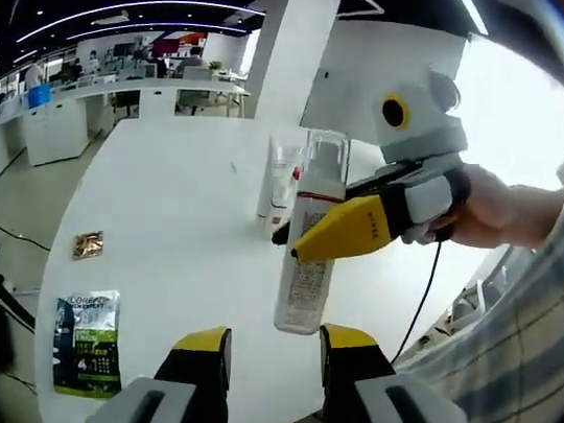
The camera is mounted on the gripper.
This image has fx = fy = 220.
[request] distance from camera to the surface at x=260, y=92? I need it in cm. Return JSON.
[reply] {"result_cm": 243.8}
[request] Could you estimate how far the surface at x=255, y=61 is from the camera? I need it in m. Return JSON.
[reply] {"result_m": 2.476}
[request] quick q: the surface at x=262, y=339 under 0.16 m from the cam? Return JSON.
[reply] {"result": false}
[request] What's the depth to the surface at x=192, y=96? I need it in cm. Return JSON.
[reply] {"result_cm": 245.3}
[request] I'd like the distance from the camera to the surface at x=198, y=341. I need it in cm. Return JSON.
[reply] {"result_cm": 8.0}
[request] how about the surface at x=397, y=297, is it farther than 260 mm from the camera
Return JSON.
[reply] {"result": true}
